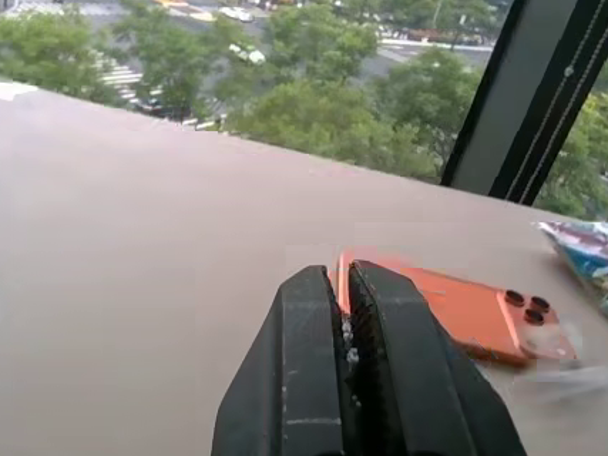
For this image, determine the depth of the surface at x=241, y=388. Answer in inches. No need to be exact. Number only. 3
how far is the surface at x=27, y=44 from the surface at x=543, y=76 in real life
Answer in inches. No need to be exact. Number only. 38
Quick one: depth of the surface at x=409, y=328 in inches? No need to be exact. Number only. 3
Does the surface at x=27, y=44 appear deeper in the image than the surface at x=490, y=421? yep
